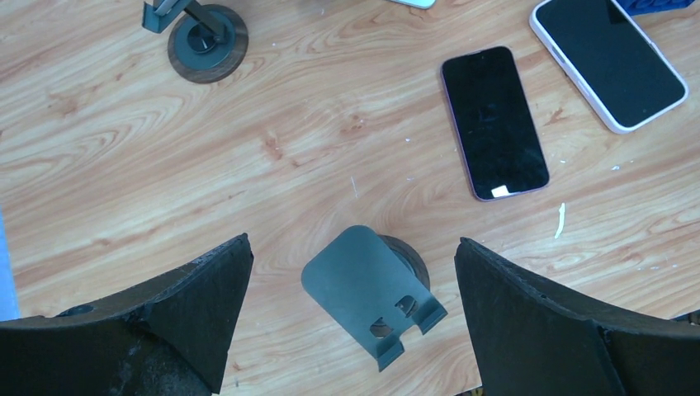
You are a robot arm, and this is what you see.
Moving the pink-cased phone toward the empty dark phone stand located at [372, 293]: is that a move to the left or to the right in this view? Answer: left
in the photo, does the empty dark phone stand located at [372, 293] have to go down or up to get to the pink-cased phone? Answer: up
